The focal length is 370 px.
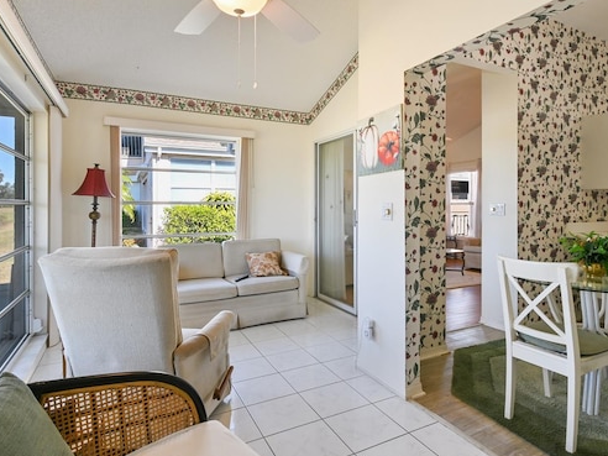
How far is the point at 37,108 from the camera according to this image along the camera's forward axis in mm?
3413

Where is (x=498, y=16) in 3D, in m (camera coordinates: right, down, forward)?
(0.90, -0.97, 1.61)

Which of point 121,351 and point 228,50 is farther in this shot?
point 228,50

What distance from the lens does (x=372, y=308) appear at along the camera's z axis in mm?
2690

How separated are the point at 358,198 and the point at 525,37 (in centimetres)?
235

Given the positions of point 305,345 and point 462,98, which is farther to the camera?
point 462,98

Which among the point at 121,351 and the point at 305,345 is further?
the point at 305,345

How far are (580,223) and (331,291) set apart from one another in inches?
116

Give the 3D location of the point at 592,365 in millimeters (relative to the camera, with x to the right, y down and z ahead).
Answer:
(1477, 702, 1761)

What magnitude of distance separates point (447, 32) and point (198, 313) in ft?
10.6

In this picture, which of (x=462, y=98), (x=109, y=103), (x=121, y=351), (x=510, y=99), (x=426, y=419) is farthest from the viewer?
(x=462, y=98)

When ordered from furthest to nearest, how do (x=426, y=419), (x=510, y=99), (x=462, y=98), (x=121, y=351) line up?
(x=462, y=98)
(x=510, y=99)
(x=426, y=419)
(x=121, y=351)

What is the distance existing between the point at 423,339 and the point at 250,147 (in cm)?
316

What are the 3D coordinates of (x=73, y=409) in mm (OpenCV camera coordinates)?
(-791, 631, 1380)

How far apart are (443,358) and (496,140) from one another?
212cm

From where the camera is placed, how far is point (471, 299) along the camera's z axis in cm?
476

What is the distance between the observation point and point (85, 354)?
6.07 ft

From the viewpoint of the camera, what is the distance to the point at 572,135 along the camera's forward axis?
11.7 ft

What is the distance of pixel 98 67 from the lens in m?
3.86

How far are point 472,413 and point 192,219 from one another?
3.86m

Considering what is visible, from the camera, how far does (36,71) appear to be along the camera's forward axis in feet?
9.33

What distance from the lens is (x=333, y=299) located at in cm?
478

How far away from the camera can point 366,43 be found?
271 centimetres
